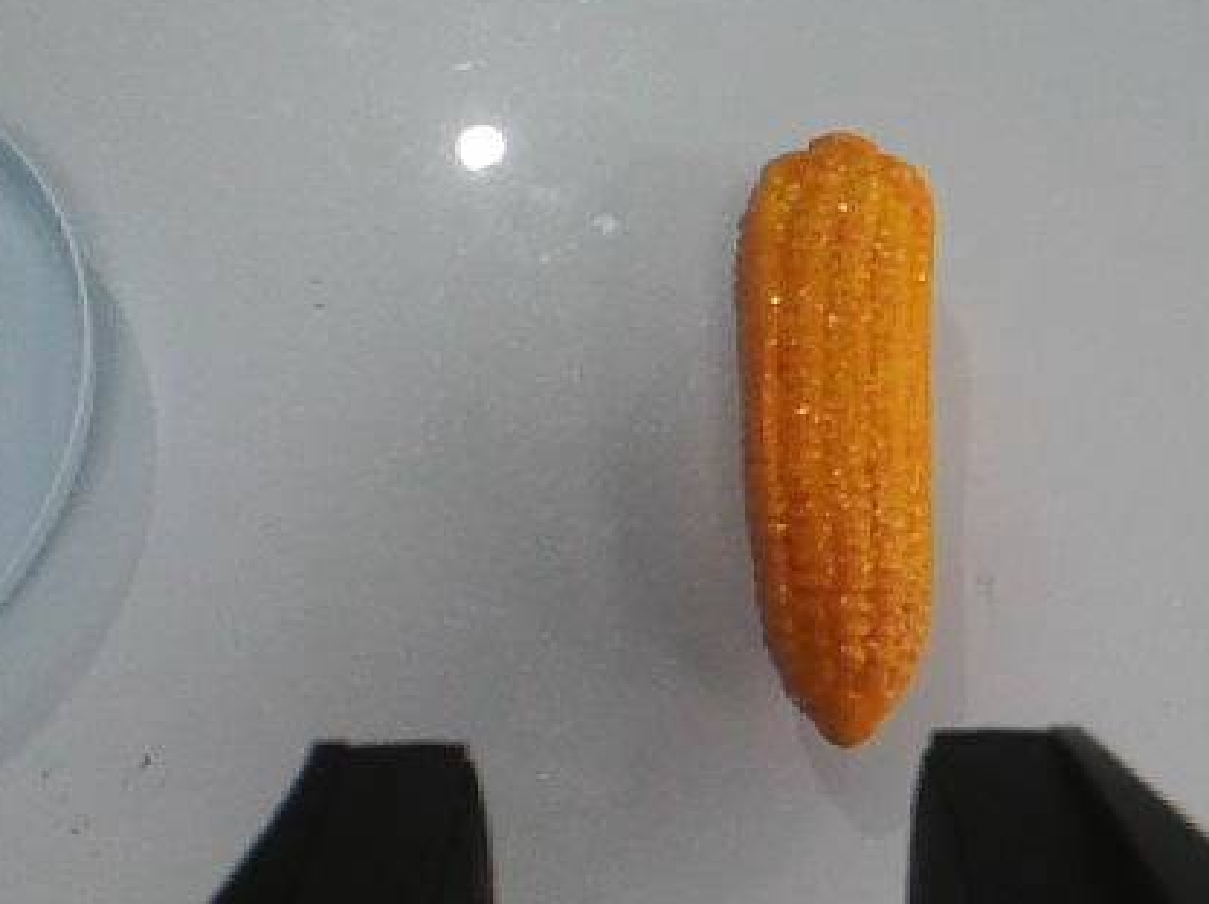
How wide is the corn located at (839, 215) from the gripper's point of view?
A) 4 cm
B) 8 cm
A) 4 cm

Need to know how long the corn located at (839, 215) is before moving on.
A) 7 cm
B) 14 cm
B) 14 cm

